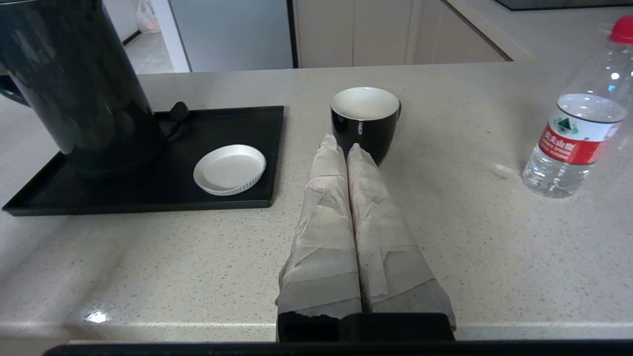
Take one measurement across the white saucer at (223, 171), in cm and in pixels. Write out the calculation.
True size ≈ 10.0 cm
Edge pixels: (196, 183), (263, 156)
Apparent size = sqrt((263 - 196)^2 + (183 - 156)^2) = 72 px
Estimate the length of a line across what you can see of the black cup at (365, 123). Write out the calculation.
True size ≈ 8.2 cm
Edge pixels: (331, 114), (394, 131)
Apparent size = sqrt((394 - 331)^2 + (131 - 114)^2) = 65 px
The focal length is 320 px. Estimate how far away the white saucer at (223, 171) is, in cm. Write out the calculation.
Depth = focal length * true size / apparent size = 320 * 10.0 / 72 = 44.4 cm
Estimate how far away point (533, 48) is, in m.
0.750
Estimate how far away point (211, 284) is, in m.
0.336
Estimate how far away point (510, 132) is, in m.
0.508
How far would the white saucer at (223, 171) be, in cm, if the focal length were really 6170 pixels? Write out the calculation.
Depth = focal length * true size / apparent size = 6170 * 10.0 / 72 = 856.9 cm
